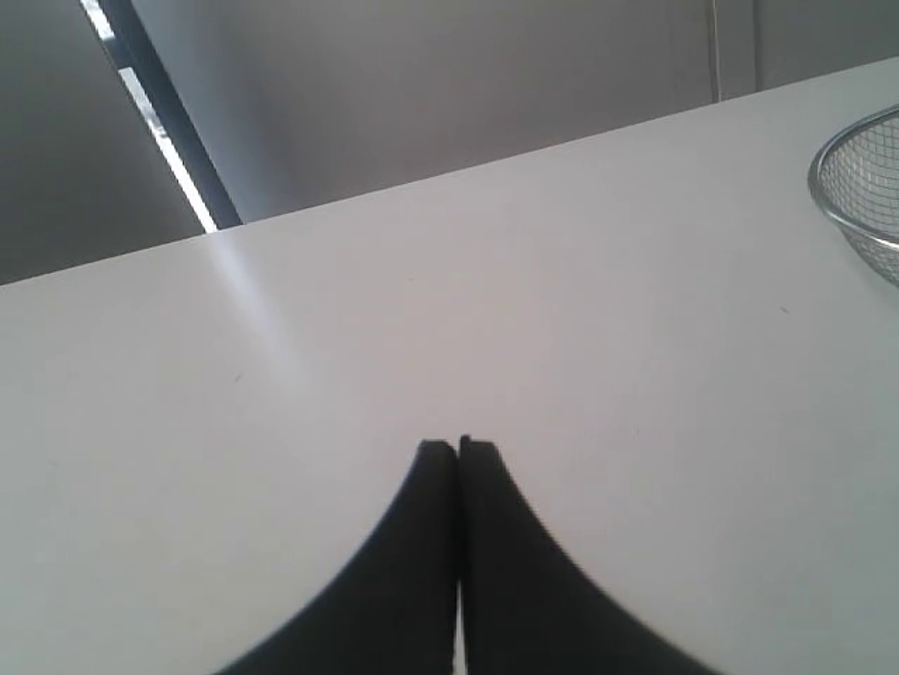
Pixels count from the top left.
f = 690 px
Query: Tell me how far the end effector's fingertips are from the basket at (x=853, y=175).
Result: My estimate: 16.5 in.
